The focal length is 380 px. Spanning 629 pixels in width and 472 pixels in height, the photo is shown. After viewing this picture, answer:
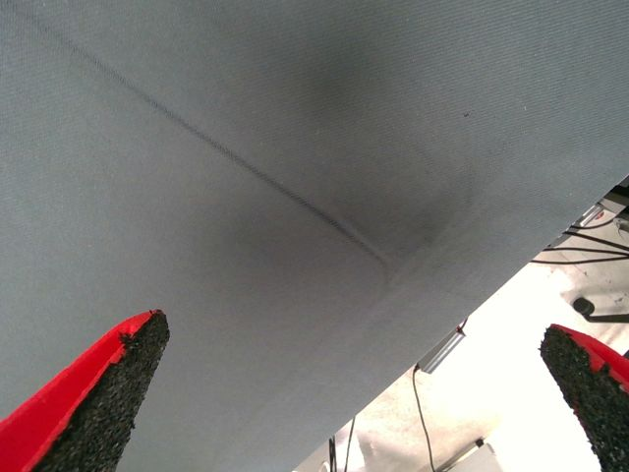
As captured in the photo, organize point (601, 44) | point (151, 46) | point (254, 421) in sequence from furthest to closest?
point (254, 421), point (601, 44), point (151, 46)

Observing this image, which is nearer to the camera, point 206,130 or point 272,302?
point 206,130

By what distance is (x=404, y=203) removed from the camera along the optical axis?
16.7cm

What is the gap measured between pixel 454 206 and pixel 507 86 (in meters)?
0.052

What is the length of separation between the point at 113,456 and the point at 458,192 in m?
0.152

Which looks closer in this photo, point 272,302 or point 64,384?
point 64,384

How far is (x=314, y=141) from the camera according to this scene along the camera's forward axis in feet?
0.487

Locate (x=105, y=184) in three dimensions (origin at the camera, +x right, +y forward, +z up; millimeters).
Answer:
(-82, 144, 21)

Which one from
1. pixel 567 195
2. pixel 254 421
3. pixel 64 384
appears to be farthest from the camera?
pixel 254 421

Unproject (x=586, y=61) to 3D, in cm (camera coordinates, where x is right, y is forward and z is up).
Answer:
(10.5, 15.0, 7.1)

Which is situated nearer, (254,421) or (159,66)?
(159,66)

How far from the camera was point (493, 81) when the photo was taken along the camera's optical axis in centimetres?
14.8

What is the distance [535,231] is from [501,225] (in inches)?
0.76

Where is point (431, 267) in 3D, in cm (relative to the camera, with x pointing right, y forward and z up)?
(5.4, 18.6, -1.4)

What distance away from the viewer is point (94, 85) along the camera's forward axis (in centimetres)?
12.8

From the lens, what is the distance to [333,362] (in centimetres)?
20.6

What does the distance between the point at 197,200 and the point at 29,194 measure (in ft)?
0.199

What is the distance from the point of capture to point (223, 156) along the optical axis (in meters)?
0.146

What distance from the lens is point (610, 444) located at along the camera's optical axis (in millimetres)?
73

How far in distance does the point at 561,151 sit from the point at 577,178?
17mm

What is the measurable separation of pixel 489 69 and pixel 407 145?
4.1 centimetres

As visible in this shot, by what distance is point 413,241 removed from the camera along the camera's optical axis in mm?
177

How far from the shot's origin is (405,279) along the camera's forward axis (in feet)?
0.614
